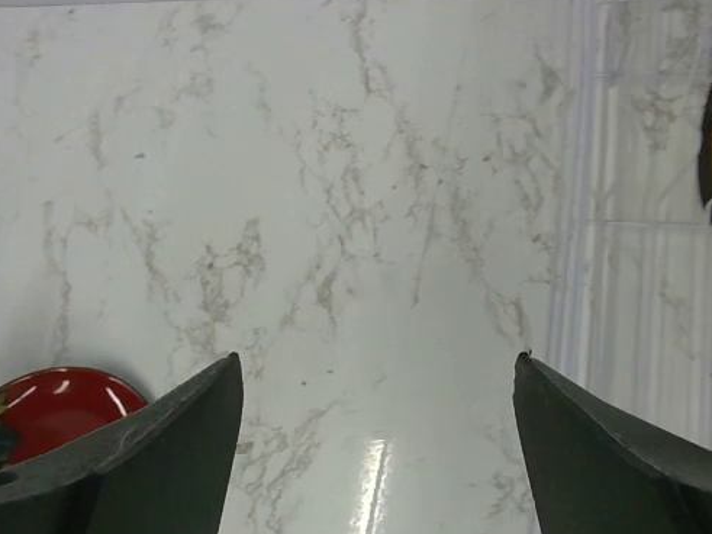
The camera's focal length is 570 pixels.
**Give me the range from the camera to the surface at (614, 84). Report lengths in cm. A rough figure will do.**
41

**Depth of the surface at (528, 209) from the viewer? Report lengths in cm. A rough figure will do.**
41

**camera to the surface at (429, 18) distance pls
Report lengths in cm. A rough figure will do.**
48

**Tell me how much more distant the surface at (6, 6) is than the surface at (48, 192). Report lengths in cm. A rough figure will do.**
10

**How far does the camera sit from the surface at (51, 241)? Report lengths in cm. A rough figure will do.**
56

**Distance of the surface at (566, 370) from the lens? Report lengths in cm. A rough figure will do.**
37

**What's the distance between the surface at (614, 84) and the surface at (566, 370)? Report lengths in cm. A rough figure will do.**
21

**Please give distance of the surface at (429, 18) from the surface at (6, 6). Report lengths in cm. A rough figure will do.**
52

